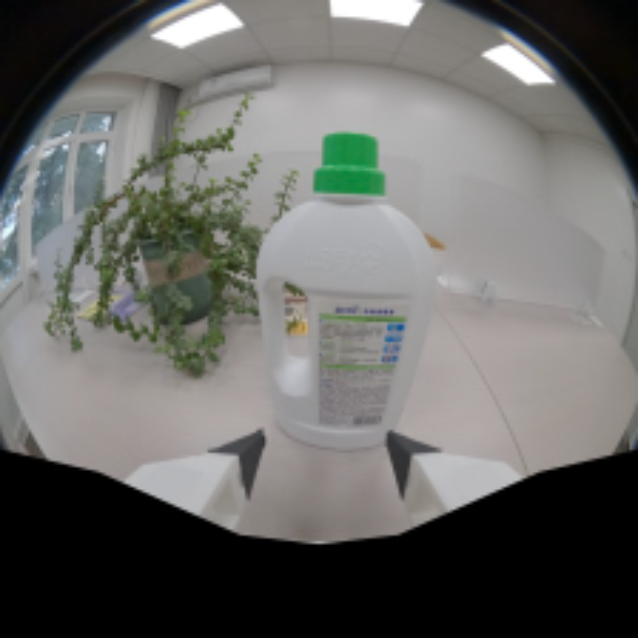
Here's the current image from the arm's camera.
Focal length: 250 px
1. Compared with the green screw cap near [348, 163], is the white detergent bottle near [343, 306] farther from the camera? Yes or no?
Yes
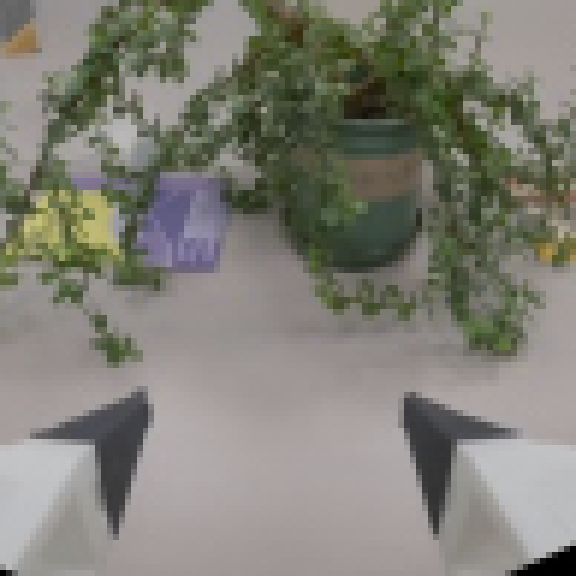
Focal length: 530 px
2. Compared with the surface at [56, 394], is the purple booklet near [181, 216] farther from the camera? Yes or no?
Yes
